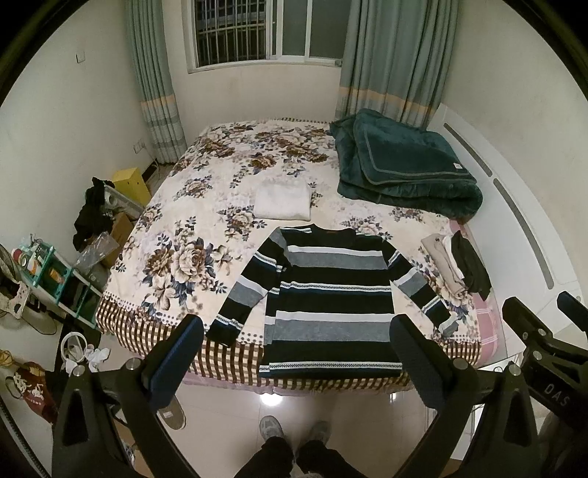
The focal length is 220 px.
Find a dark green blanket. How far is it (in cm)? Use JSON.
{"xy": [393, 163], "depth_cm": 88.5}
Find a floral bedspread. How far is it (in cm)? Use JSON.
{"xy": [197, 234], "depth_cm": 88.3}
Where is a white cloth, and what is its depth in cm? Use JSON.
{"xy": [278, 199], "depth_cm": 93.7}
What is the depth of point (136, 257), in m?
0.82
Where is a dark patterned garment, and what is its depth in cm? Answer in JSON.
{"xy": [325, 282], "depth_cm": 77.0}
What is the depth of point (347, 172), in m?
0.97
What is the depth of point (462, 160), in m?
1.06
